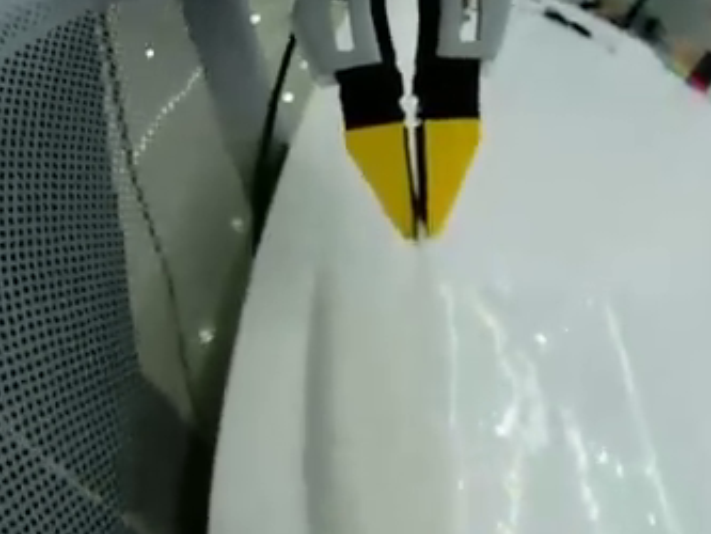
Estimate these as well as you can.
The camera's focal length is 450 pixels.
Query: How far away does pixel x=432, y=349 sit from the point where this was shot?
Result: 8.3 in.
Query: How far away does pixel x=547, y=404 sit from the point where this was shot?
Result: 8.0 in.
Query: How far away does pixel x=539, y=97 sit from the point where this was shot?
Result: 18.1 in.
Query: How far away does pixel x=312, y=517 sit from the point where this was shot?
Result: 5.9 in.
